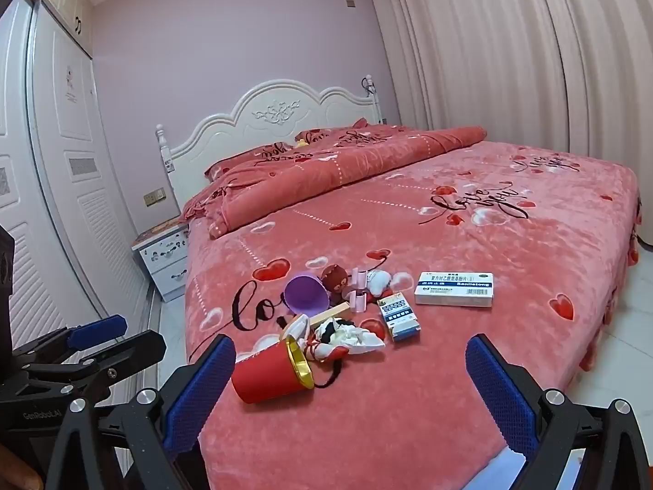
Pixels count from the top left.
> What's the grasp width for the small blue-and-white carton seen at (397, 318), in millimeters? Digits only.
38
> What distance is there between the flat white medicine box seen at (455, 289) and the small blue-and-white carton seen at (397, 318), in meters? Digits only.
0.096
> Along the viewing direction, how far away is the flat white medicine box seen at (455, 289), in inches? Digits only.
14.6
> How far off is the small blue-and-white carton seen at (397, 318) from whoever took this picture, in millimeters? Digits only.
344
